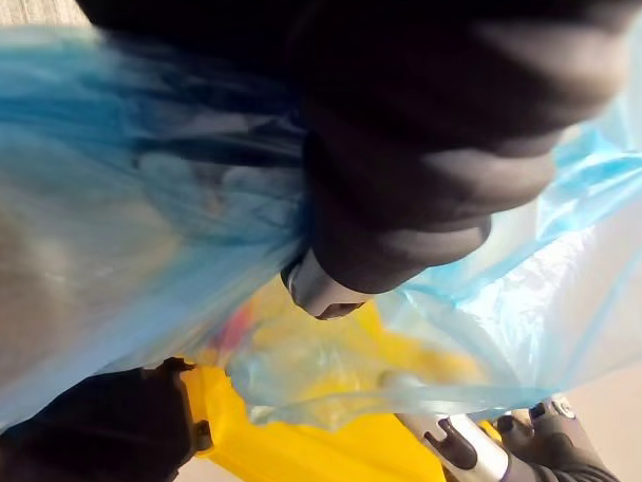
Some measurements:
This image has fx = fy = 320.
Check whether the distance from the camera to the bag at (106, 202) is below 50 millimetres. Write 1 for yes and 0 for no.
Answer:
0
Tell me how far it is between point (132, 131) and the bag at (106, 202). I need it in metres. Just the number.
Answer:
0.032
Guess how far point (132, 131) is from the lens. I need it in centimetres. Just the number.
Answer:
12.7
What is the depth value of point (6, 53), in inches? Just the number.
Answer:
3.9
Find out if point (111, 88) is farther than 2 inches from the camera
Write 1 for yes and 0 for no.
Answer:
1
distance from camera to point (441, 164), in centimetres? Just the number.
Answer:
7.5
